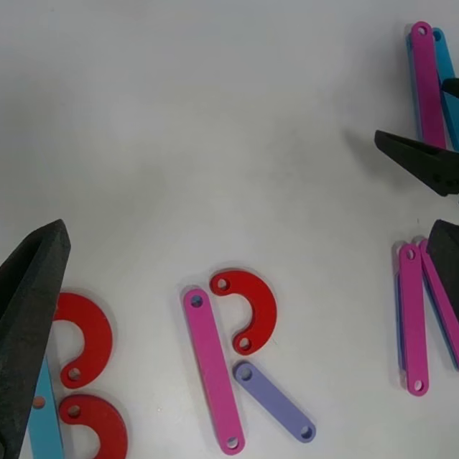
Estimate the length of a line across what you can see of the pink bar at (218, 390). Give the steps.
Real size ≈ 13.3 cm
Opposite edges: (193, 288), (234, 454)
Size in pixels = √((234 − 193)² + (454 − 288)²) = 171 px
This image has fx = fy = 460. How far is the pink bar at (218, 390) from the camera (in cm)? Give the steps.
Distance from the camera = focal length × real size ÷ size in pixels = 460 × 13.3 ÷ 171 = 35.8 cm
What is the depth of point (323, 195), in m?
0.40
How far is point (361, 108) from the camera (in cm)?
41.2
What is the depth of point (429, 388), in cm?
41.0
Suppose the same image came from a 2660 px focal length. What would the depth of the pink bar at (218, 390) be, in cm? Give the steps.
Distance from the camera = focal length × real size ÷ size in pixels = 2660 × 13.3 ÷ 171 = 206.9 cm
